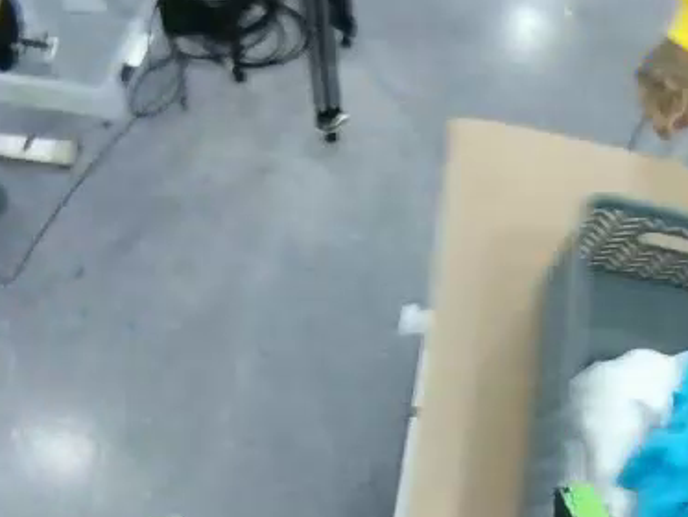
distance camera the point at (115, 431)
A) 4.5 ft B) 18.2 ft C) 2.3 ft D) 9.1 ft
Answer: A
Estimate the camera's range to the point at (318, 154).
A) 5.3 ft B) 2.8 ft C) 9.9 ft
Answer: A
How far does the camera sit from the point at (301, 440)?
A) 2.2 ft B) 4.5 ft
Answer: B
